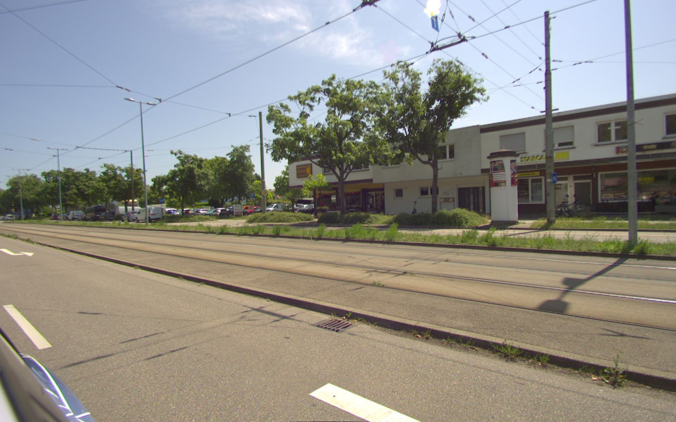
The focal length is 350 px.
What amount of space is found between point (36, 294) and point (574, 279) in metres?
9.99

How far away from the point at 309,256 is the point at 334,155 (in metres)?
17.6

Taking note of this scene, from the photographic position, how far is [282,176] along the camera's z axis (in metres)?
68.2

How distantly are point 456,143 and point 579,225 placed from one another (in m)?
12.6

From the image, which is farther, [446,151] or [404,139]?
[446,151]

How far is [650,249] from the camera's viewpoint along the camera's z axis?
7981 millimetres

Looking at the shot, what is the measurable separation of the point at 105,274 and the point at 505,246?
10.8 meters

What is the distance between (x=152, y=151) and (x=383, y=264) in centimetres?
2347

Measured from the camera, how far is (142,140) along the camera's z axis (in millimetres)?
28718

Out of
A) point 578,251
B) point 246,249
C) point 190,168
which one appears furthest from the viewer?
point 190,168

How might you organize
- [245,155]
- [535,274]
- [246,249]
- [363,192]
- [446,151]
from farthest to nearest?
[245,155] > [363,192] > [446,151] > [246,249] > [535,274]

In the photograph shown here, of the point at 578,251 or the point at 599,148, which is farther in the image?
the point at 599,148

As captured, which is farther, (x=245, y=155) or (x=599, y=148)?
(x=245, y=155)

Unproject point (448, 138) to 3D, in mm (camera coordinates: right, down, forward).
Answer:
(9417, -5635, 28512)

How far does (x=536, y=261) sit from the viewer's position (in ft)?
26.9

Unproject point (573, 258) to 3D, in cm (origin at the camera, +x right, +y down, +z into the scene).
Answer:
(576, 113, 842)

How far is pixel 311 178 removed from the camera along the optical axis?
35933 mm

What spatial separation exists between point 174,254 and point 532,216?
23.3 meters

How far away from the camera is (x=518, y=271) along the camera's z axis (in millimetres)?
7011

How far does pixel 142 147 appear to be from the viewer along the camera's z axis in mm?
28686

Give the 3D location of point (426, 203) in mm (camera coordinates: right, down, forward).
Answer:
(8587, -551, 32137)

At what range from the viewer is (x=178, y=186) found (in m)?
47.3

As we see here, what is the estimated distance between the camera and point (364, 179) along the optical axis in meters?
34.3
